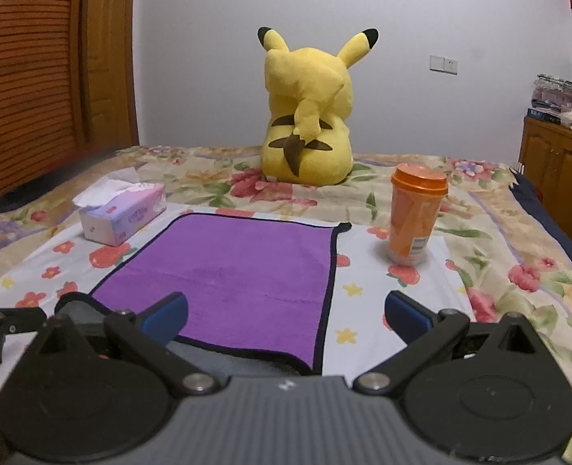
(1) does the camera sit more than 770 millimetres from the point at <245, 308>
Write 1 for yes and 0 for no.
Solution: 0
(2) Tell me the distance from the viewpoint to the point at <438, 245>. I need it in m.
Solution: 0.465 metres
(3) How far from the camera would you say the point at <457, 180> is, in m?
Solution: 0.805 metres
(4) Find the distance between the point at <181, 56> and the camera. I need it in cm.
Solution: 159.7 centimetres
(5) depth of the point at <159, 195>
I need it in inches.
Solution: 21.3 inches
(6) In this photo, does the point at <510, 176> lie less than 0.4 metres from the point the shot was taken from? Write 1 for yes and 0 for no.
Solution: 0
